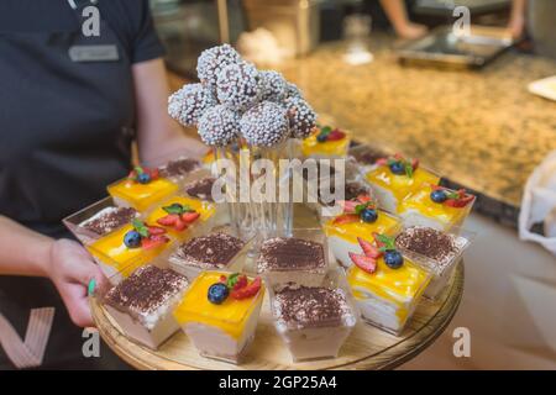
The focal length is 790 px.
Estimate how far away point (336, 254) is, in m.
0.70
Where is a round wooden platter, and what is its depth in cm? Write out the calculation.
Position in the image: (277, 352)
Endpoints: (117, 352), (451, 319)
Size in the image = √((451 - 117)² + (352 - 319)²) = 336 px
Physical size ≈ 26.7 cm
Distance = focal length · physical size / size in the image = 790 · 26.7 / 336 = 62.8 cm
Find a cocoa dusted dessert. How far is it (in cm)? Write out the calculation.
Position in the image: (147, 304)
Endpoints: (129, 335), (167, 269)
Size in the image = √((167 - 129)² + (335 - 269)²) = 76 px
Physical size ≈ 6.1 cm
Distance = focal length · physical size / size in the image = 790 · 6.1 / 76 = 63.4 cm
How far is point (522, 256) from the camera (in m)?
0.85
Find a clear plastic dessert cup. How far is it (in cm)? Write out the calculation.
Position in the image: (314, 316)
Endpoints: (283, 340), (350, 291)
Size in the image = √((350 - 283)² + (340 - 291)²) = 83 px
Physical size ≈ 6.4 cm
Distance = focal length · physical size / size in the image = 790 · 6.4 / 83 = 60.9 cm
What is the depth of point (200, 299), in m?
0.62
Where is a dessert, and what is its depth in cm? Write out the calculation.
Position in the image: (386, 284)
Endpoints: (374, 236), (400, 332)
Size in the image = √((400 - 374)² + (332 - 236)²) = 99 px
Physical size ≈ 8.0 cm
Distance = focal length · physical size / size in the image = 790 · 8.0 / 99 = 63.8 cm
